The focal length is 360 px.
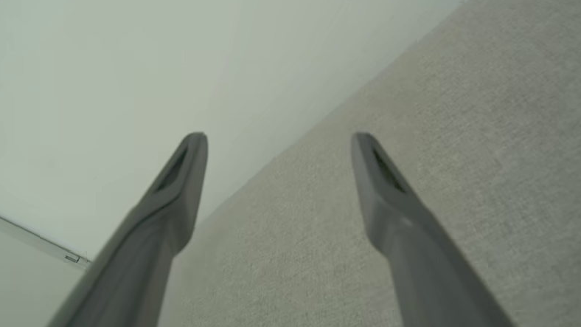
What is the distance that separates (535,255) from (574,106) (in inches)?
3.70

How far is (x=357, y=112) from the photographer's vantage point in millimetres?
413

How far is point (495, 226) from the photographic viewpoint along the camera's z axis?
8.35 inches

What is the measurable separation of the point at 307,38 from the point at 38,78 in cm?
55.6

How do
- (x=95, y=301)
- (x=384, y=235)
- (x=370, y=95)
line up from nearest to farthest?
(x=95, y=301)
(x=384, y=235)
(x=370, y=95)

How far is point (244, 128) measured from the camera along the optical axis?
725 mm

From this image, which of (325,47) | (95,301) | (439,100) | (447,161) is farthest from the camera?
(325,47)

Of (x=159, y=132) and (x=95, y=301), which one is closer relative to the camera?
(x=95, y=301)

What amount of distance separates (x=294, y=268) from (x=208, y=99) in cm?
44.9

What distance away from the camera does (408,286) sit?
7.3 centimetres

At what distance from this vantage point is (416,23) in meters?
0.569

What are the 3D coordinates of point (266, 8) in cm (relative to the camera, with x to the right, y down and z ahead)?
(-3.9, -25.7, 57.0)

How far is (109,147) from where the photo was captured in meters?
0.790

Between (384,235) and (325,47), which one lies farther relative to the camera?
(325,47)

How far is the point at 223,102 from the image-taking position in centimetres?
69.2

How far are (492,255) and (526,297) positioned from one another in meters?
0.027

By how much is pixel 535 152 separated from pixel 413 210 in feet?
0.591

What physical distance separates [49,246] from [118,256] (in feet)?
3.916

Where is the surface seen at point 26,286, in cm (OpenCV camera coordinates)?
(-70.3, 32.8, 94.8)

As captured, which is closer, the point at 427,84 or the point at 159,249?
the point at 159,249

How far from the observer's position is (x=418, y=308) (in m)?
0.069

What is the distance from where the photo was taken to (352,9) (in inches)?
22.11

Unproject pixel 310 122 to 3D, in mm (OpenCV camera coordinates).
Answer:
(38, -82, 702)
